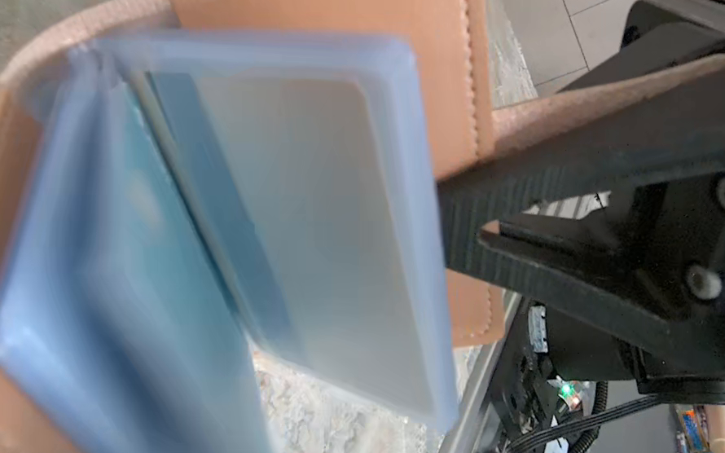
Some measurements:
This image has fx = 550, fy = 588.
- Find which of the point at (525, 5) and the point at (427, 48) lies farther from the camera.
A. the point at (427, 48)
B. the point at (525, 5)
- B.
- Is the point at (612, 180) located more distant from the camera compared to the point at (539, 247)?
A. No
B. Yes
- A.
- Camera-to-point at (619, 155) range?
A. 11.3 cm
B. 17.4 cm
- A.
